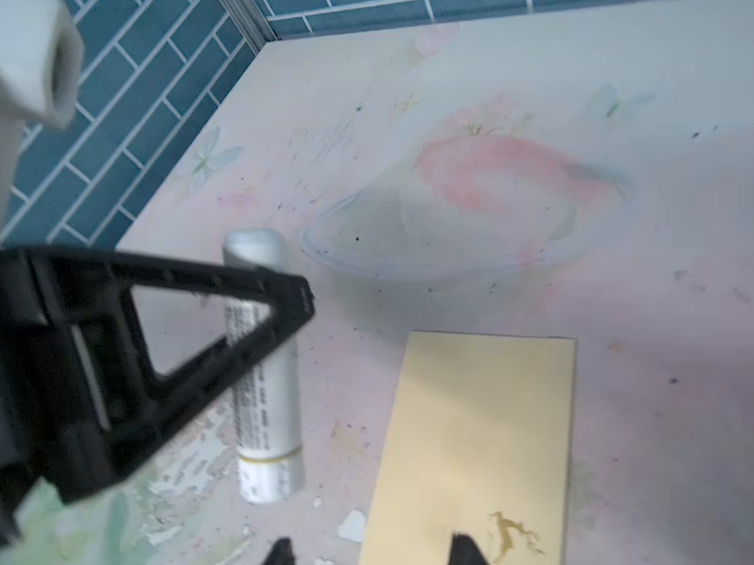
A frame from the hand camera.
remaining end effector advance to the white glue stick at [266, 392]: 0.069 m
the white glue stick at [266, 392] horizontal side vs hand: left
